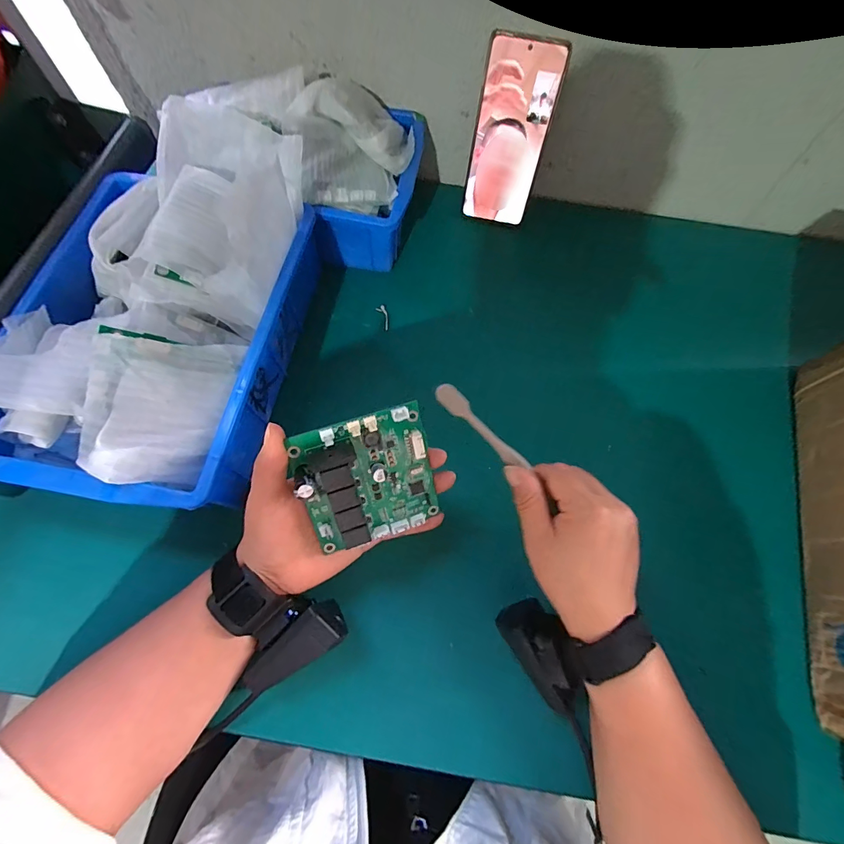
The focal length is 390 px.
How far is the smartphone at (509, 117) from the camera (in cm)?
41.3
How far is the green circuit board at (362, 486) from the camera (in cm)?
25.8
